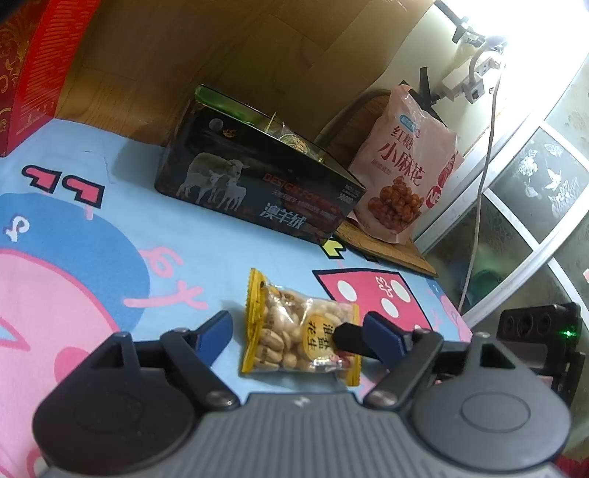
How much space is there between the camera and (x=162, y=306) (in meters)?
0.14

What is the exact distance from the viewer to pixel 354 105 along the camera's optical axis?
0.38m

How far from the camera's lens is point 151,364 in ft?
0.26

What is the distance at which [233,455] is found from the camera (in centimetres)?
4.2

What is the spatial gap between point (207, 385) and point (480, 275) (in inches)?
28.17

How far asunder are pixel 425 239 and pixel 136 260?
71.1cm

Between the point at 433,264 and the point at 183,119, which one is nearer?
the point at 183,119

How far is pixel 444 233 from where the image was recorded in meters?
0.67

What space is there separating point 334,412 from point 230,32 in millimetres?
338

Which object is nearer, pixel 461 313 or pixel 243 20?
pixel 243 20

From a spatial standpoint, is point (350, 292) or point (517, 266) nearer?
point (350, 292)

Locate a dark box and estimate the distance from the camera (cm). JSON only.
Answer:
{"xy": [257, 184], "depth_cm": 23.8}

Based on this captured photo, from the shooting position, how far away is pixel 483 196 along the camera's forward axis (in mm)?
594

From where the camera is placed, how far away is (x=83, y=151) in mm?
174

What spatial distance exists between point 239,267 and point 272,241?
0.07 meters

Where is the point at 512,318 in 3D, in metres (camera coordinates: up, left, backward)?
(-0.061, -0.196, -0.193)

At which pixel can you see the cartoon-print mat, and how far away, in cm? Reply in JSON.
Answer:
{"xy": [110, 228], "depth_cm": 14.8}

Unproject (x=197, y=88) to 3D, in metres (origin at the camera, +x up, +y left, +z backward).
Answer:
(0.182, 0.115, -0.249)

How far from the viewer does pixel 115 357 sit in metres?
0.07
